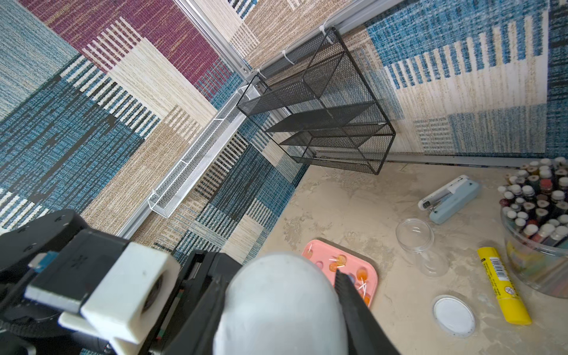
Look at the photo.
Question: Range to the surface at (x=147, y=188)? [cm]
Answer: Maybe 59.2 cm.

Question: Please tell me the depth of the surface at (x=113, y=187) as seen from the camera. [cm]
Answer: About 54.7 cm from the camera.

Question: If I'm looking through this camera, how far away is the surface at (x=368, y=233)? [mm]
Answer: It's 505 mm away.

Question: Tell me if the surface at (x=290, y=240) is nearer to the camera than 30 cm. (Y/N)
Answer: N.

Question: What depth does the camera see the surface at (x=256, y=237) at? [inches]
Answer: Close to 32.1 in.

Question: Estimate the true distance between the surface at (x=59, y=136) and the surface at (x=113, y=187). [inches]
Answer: roughly 6.0 in

